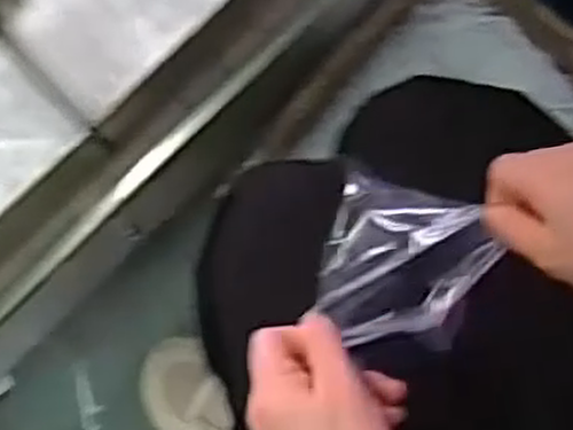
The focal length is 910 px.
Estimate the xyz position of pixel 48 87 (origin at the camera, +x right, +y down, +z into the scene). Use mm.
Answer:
(-155, -83, 592)

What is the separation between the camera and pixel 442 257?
49.1 cm

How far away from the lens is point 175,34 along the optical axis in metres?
0.59

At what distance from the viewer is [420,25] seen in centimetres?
84.8

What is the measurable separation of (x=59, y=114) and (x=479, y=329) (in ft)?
0.99

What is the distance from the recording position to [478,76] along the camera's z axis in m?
0.84

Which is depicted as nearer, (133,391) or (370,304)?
(370,304)

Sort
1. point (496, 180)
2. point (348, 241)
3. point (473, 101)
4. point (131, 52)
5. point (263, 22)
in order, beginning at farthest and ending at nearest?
point (473, 101)
point (263, 22)
point (131, 52)
point (348, 241)
point (496, 180)

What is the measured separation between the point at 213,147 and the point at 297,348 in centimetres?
33.4

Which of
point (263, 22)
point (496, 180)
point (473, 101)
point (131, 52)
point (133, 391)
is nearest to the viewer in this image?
point (496, 180)

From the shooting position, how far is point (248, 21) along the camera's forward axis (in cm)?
65.8

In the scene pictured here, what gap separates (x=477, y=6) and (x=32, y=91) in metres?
0.46

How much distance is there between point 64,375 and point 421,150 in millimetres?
442

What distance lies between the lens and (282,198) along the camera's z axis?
0.67 meters

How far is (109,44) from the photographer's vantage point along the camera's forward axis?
59.5 cm

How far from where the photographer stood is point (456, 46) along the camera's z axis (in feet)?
2.82

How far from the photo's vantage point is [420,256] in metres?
0.49

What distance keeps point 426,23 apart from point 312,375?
481mm

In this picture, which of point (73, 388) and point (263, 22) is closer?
point (263, 22)

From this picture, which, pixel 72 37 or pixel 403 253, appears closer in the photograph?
pixel 403 253

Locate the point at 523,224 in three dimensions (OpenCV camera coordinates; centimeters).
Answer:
(11.9, 0.5, 45.6)

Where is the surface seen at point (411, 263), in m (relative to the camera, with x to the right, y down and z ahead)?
(0.068, 0.026, 0.495)

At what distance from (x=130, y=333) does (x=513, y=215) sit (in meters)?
0.56
